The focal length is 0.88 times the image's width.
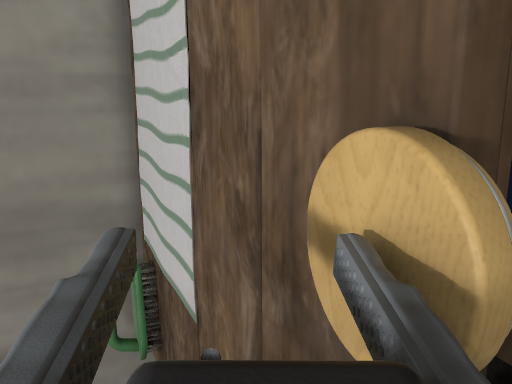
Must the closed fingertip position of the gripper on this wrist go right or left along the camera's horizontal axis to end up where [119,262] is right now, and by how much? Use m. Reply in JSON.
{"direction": "left", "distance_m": 0.034}

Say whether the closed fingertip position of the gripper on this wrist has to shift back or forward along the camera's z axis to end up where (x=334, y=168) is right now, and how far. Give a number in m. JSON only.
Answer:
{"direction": "forward", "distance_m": 0.024}

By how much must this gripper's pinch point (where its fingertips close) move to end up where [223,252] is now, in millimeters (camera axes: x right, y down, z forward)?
(-23, 33, 245)

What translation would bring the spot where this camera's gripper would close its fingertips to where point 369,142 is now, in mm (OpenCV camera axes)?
(49, -41, 2)

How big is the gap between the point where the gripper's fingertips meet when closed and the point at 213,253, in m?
0.277

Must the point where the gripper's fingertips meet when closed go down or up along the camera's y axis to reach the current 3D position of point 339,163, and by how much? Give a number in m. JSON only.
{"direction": "up", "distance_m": 0.034}

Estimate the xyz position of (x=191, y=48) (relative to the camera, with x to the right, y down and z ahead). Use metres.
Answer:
(-0.063, -0.141, 0.441)

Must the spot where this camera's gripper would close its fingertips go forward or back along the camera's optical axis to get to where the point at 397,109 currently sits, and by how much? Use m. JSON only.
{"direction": "forward", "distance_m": 0.023}

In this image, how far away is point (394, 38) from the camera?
18.7 centimetres

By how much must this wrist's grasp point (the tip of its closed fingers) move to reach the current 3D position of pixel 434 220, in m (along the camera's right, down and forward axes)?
(0.064, -0.013, -0.024)

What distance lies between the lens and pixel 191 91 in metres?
0.455

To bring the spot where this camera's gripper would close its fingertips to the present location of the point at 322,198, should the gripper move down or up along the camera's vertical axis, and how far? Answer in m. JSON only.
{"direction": "up", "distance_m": 0.019}

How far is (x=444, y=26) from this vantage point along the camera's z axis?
0.164 meters

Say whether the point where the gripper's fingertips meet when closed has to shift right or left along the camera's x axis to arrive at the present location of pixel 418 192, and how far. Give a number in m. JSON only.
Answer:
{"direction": "right", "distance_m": 0.060}

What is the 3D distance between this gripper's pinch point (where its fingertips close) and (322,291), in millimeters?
62

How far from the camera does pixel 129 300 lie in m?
0.844

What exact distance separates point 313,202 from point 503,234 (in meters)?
0.089

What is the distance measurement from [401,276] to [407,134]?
0.050m

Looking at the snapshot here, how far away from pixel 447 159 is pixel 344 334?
3.64 inches

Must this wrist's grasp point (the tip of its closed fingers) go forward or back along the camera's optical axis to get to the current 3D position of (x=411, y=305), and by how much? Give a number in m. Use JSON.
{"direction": "back", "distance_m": 0.047}
